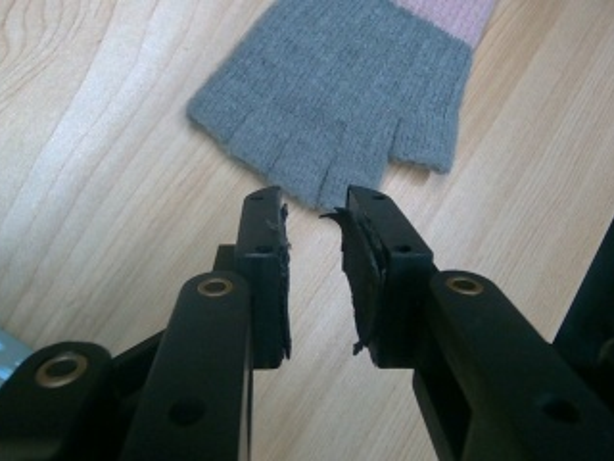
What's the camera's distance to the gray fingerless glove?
7 in
